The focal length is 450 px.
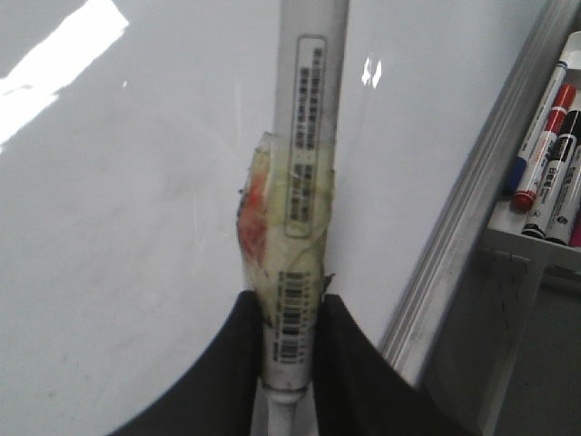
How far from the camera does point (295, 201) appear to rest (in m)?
0.100

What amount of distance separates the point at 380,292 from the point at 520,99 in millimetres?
127

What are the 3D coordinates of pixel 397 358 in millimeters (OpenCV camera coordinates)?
(39, 58, 165)

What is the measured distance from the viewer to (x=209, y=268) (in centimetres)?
15.3

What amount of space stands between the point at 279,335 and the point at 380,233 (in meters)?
0.085

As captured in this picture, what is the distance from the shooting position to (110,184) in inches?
5.88

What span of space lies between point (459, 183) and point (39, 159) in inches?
6.48

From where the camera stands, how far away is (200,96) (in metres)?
0.168

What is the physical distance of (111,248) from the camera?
0.474ft

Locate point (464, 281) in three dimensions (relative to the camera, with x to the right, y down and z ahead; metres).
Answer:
(0.069, 0.032, 0.178)

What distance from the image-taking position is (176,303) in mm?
147

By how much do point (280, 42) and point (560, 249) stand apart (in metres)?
0.308

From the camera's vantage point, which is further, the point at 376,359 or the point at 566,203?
the point at 566,203

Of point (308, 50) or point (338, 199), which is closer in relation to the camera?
point (308, 50)

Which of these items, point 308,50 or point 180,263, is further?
point 180,263

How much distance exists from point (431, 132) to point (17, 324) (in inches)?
6.83

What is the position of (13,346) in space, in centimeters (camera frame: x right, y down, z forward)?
(-7.9, 4.2, 12.9)

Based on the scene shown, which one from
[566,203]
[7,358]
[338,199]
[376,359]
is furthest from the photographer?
[566,203]

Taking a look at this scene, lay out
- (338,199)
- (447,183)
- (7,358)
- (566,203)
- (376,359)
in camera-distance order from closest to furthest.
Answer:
1. (376,359)
2. (7,358)
3. (338,199)
4. (447,183)
5. (566,203)

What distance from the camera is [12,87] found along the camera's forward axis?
0.482 feet

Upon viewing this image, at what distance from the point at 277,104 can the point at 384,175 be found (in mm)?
100

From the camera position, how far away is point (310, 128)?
0.096 m

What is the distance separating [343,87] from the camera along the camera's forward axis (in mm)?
193
